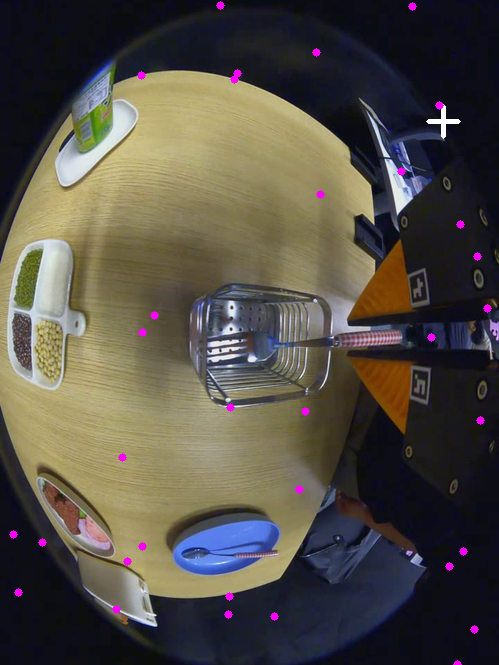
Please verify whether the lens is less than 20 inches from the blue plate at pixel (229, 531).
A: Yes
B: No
A
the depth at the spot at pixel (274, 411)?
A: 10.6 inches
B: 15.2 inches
A
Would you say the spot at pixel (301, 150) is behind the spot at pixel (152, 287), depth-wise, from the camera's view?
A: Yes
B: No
A
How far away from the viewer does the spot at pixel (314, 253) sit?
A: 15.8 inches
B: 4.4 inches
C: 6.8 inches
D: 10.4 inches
D
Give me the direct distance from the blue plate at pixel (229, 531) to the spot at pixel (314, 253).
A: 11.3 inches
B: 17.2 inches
B
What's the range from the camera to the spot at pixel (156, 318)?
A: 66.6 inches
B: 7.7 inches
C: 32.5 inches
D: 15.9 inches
B
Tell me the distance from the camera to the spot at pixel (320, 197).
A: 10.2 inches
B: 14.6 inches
A
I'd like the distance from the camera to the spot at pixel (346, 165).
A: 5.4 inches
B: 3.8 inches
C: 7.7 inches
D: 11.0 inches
D
